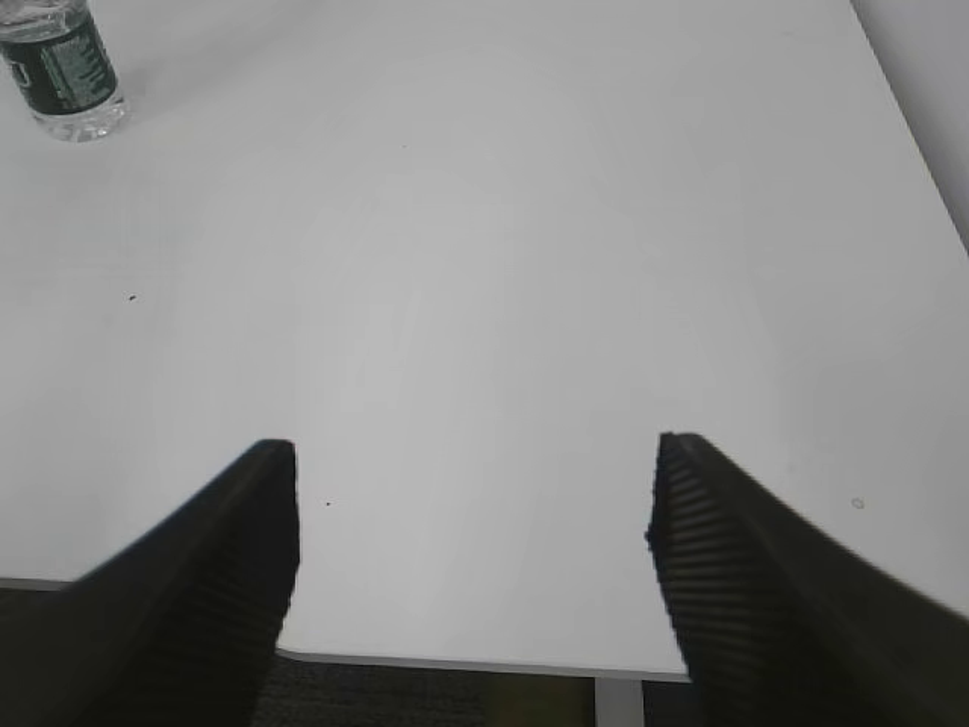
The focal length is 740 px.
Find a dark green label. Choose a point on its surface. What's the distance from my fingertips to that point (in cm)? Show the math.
Where the fingertips would meet: pixel (481, 491), depth ≈ 12.1 cm
Dark green label: pixel (62, 74), depth ≈ 44.6 cm
Forward = object depth - fingertip depth = 44.6 - 12.1 = 32.5 cm
Right of the fingertips ≈ -25.2 cm
Down from the fingertips ≈ -18.1 cm
Straight-line distance = √(forward² + right² + down²) = √(32.5² + (-25.2)² + (-18.1)²) = 44.9 cm
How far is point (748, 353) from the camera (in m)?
0.440
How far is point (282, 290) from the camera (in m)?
0.447
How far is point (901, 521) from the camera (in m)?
0.382
